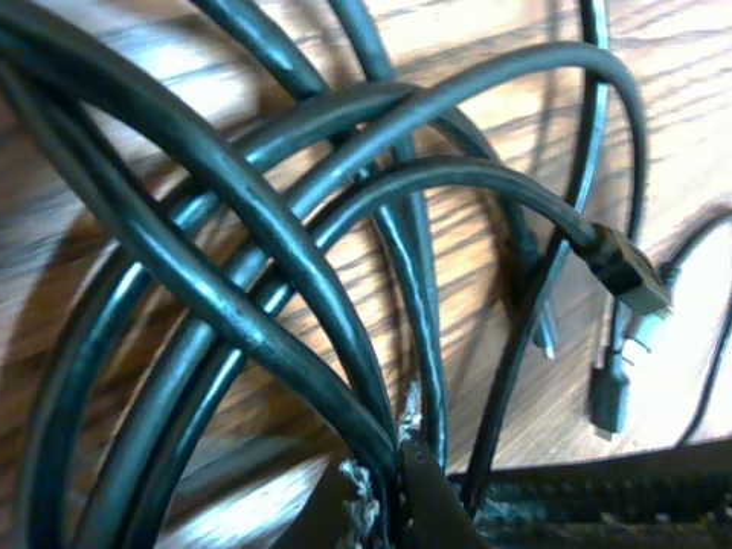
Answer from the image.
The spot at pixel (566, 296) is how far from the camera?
14.0 centimeters
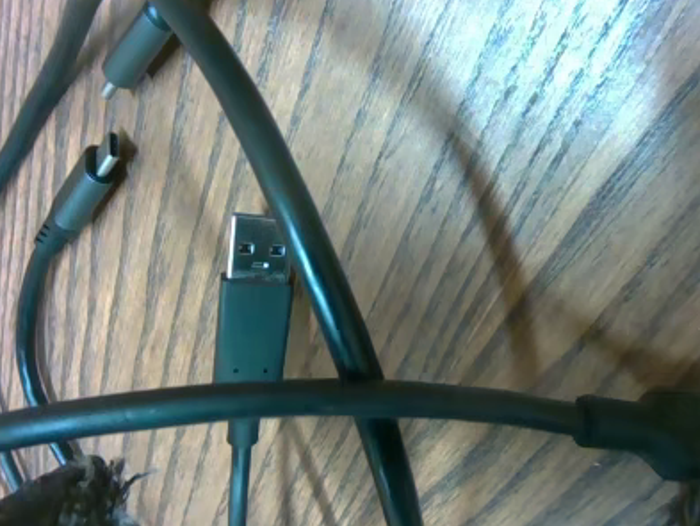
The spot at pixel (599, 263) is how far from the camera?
9.0 centimeters
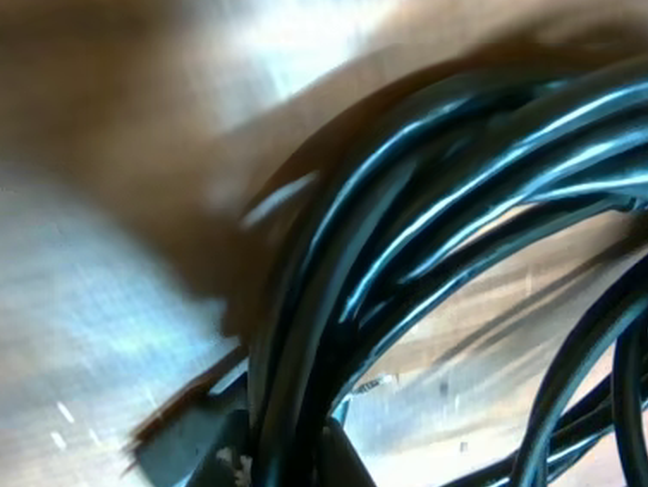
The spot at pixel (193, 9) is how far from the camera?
5.8 centimeters
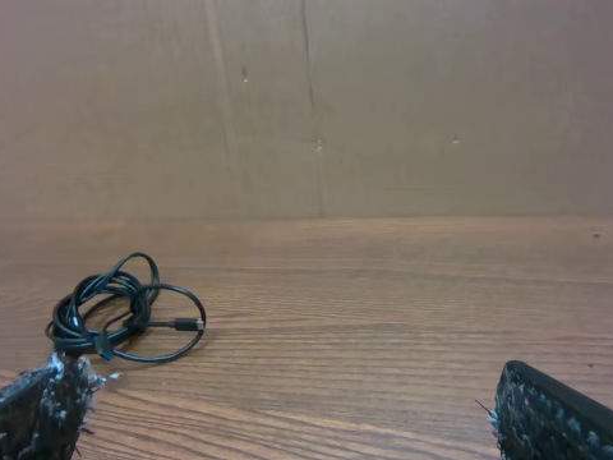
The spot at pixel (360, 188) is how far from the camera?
62.1 centimeters
